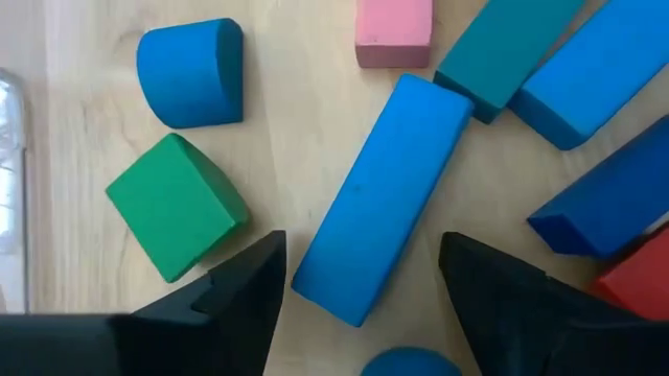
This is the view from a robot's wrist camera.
The green block @ [176, 204] closer than 4 centimeters to the lens? Yes or no? -> No
I'd like the distance from the camera to the pink block @ [394, 29]. No need to be exact. Answer in a sentence. -> Measured from the camera, the pink block @ [394, 29] is 11 centimeters away.
Between the spot at pixel [123, 43] and the teal bar @ [502, 47], which is further from where the shot was taken? Answer in a sentence. -> Seen from the camera, of the teal bar @ [502, 47] and the spot at pixel [123, 43] the further one is the spot at pixel [123, 43].
How far into the scene is the long blue bar @ [382, 193], counting from the camera? No need to be exact. Answer in a sentence. -> The photo places the long blue bar @ [382, 193] at a depth of 10 centimeters.
does the spot at pixel [224, 189] exceed 5.1 centimeters in distance from the camera
Yes or no? -> Yes
